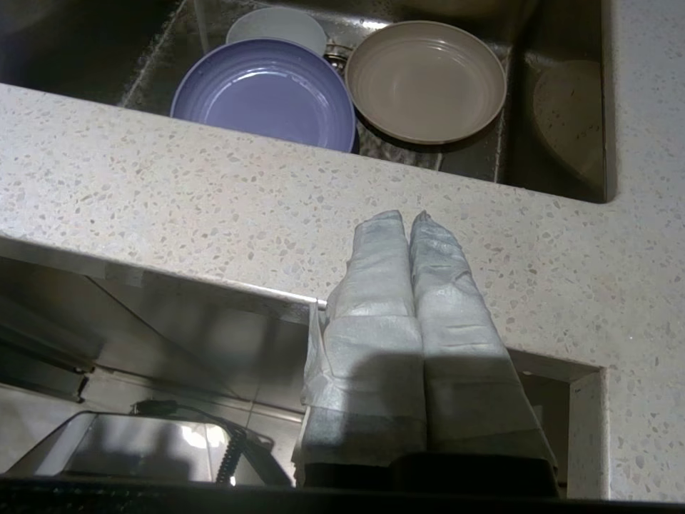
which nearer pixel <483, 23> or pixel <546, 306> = pixel <546, 306>
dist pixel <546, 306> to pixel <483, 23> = 496 mm
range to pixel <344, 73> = 566 mm
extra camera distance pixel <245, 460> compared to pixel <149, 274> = 497 mm
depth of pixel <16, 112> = 290 mm
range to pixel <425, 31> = 598 mm
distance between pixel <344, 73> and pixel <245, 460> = 606 mm
